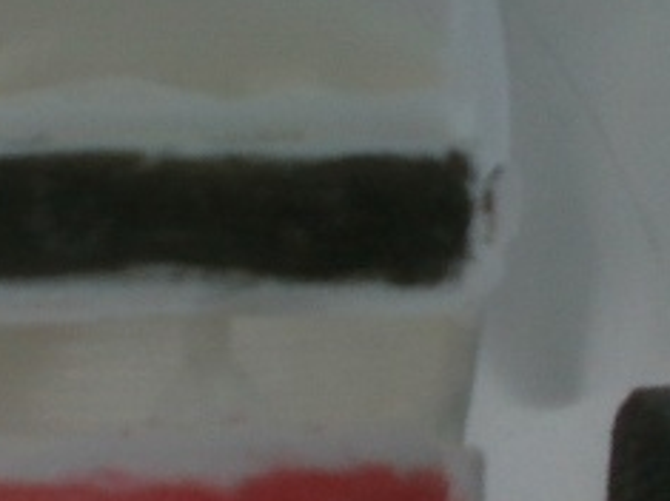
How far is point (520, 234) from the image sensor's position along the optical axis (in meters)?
0.125

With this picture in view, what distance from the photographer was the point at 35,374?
107mm

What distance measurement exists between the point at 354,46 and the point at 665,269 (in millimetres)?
42

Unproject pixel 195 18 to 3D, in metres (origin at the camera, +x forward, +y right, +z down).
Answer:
(0.103, -0.011, -0.019)

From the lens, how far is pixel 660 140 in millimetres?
122

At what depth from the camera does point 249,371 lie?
10.8 centimetres

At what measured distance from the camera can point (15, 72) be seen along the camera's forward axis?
0.336ft

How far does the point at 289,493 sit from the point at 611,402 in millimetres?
46

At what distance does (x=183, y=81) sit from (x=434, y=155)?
0.070 feet

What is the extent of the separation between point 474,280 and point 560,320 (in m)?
0.010

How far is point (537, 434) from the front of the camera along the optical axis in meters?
0.137

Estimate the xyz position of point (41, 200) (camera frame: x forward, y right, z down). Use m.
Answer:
(0.103, -0.024, -0.004)

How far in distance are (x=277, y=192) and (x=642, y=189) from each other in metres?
0.039

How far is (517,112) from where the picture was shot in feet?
0.390

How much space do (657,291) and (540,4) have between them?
33 millimetres

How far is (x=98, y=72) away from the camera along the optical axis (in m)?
0.103

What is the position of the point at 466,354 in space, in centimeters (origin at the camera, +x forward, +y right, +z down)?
(13.1, 1.3, 1.0)

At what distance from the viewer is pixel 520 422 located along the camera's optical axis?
0.136 metres
